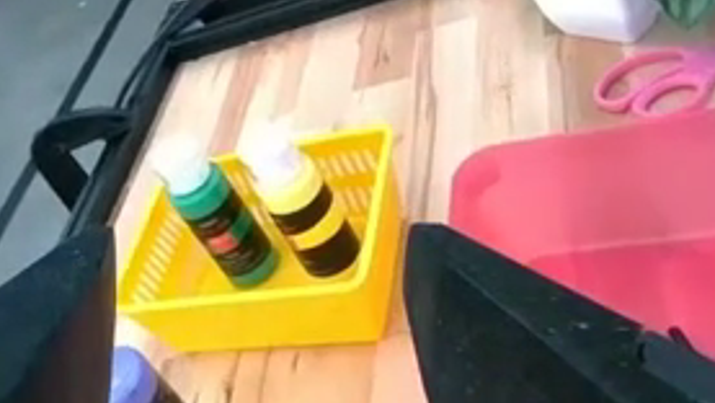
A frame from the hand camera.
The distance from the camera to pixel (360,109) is 0.582 metres.
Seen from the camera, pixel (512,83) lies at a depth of 0.539 metres.
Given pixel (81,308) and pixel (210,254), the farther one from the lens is pixel (210,254).
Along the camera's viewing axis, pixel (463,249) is 0.101 metres out.
